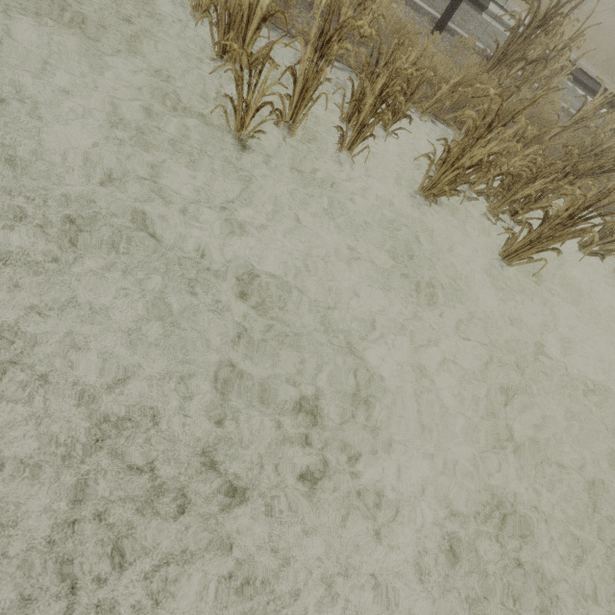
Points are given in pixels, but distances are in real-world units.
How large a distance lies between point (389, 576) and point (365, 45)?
300 inches

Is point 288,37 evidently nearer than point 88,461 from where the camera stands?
No

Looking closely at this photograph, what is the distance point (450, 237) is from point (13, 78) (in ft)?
19.3

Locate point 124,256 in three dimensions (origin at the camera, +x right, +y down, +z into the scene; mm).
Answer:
(-1706, -479, 2865)

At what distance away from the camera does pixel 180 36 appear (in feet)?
14.3

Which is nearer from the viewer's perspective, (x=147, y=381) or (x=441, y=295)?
(x=147, y=381)

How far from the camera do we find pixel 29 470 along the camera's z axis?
2.05 meters

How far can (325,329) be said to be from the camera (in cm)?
346

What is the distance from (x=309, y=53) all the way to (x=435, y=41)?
5565 mm

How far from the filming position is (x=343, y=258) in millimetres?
4004

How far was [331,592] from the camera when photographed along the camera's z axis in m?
2.48

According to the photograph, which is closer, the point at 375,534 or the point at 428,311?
the point at 375,534

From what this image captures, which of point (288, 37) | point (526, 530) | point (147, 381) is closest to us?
point (147, 381)

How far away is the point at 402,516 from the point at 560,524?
7.65ft

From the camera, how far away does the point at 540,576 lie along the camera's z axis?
331cm

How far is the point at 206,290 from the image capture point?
3061mm

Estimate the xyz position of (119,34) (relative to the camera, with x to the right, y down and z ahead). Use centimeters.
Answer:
(-239, -349, 392)

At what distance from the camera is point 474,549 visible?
123 inches

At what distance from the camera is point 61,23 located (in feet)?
11.8

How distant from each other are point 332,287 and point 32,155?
3221mm

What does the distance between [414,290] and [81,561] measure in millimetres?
4209

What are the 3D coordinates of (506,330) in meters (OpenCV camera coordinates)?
(3.12, 0.35, 4.81)

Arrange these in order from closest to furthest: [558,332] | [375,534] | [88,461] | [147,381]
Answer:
[88,461] → [147,381] → [375,534] → [558,332]
